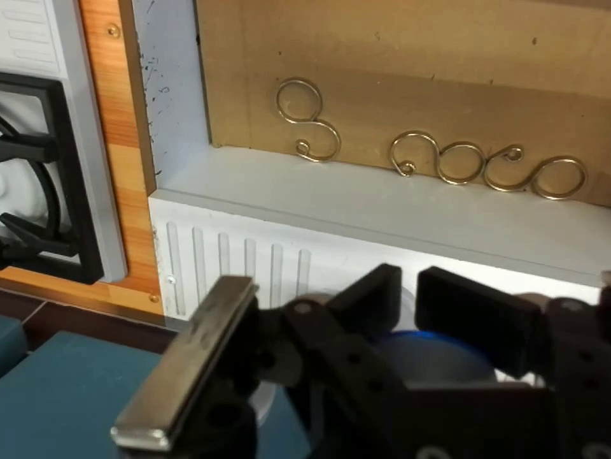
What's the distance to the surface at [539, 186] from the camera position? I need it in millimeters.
327 mm

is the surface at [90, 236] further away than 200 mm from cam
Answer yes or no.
yes

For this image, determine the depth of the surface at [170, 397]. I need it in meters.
0.083 m

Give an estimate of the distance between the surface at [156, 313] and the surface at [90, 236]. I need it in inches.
3.2 in

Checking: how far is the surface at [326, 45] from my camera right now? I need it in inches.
12.9 in

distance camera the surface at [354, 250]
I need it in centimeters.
28.1 cm

